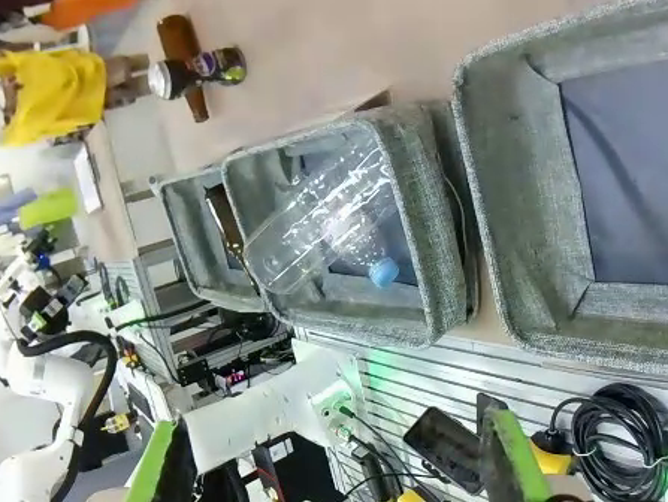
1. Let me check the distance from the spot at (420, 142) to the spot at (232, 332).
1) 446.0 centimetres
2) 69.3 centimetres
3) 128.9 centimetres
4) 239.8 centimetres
4
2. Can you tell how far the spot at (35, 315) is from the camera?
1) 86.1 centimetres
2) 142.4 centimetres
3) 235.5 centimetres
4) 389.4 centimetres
1
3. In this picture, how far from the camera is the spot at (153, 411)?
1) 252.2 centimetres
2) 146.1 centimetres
1
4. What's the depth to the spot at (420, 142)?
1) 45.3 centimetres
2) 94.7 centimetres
1
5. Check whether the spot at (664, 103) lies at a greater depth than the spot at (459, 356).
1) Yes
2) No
2
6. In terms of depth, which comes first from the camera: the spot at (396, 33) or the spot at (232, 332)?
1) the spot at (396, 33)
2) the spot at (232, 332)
1
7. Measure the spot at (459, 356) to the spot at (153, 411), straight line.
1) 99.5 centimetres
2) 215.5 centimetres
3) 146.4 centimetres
2
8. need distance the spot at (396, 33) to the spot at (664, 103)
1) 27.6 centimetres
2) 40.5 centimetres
1
